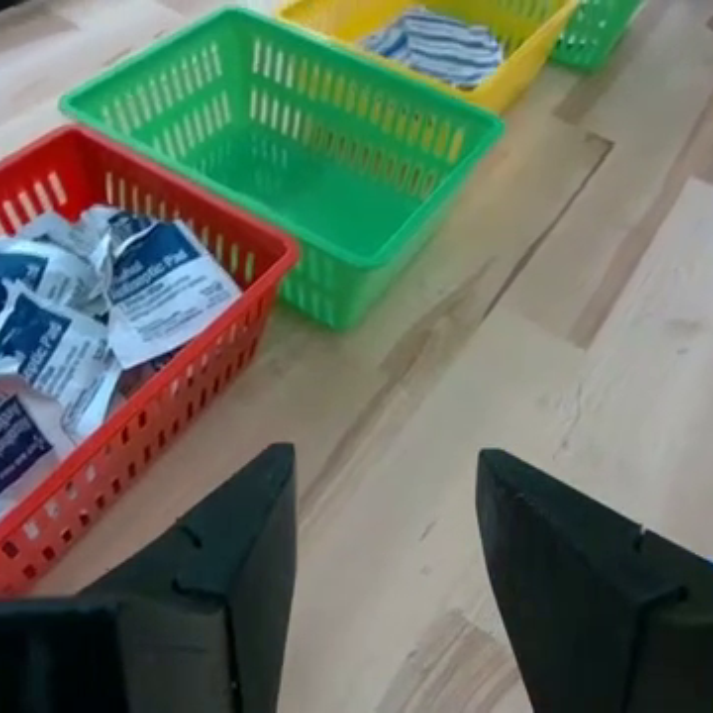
Give the sideways, vertical and forward/back distances from the fingertips to the green bin at (323, 139). In cm, please. Round it.
2 cm left / 5 cm up / 24 cm forward

